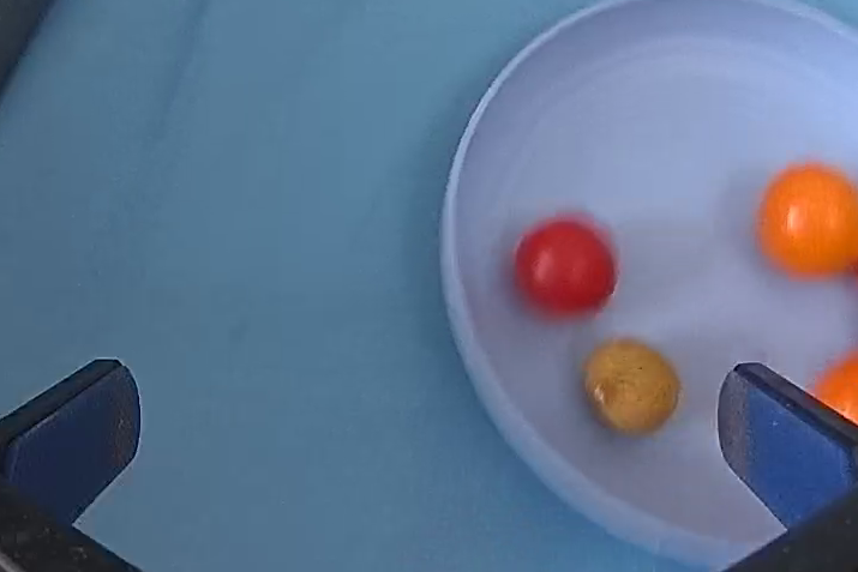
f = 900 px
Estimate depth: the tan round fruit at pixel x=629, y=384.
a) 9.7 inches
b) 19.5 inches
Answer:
a) 9.7 inches
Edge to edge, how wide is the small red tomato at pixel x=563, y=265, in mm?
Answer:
30 millimetres
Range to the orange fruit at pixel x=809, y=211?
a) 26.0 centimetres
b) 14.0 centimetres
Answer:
a) 26.0 centimetres
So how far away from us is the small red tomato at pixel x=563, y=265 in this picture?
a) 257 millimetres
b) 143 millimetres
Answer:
a) 257 millimetres
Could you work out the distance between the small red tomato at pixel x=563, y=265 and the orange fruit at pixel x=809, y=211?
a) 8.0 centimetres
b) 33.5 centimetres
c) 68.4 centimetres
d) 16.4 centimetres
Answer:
a) 8.0 centimetres
